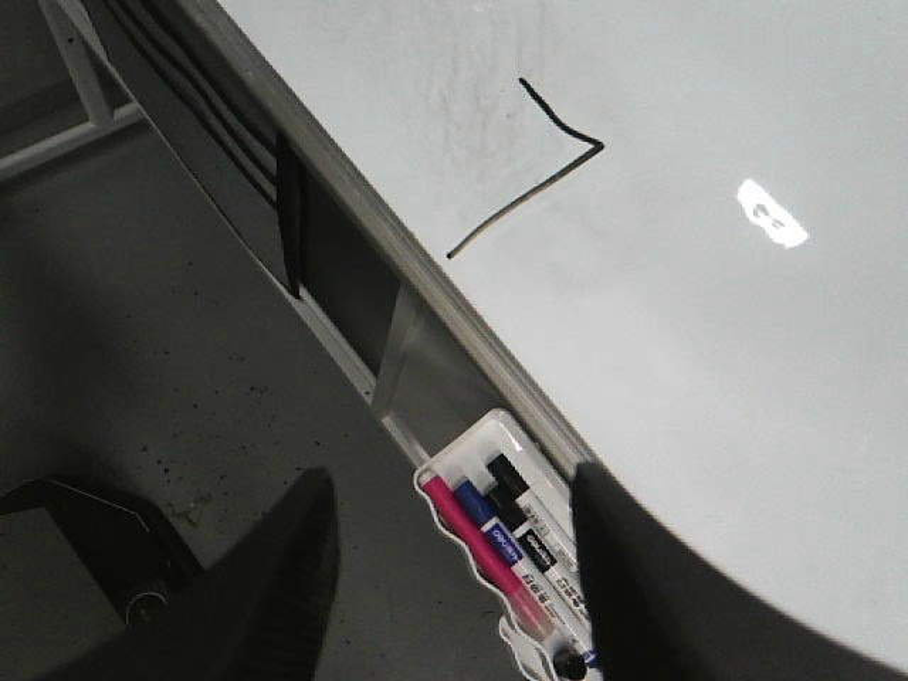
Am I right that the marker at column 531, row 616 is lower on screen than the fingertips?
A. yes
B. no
A
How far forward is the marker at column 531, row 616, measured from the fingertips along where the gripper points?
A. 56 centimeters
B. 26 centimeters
B
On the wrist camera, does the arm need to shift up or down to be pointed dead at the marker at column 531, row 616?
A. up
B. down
B
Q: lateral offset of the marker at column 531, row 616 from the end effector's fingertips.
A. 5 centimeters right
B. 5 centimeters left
A
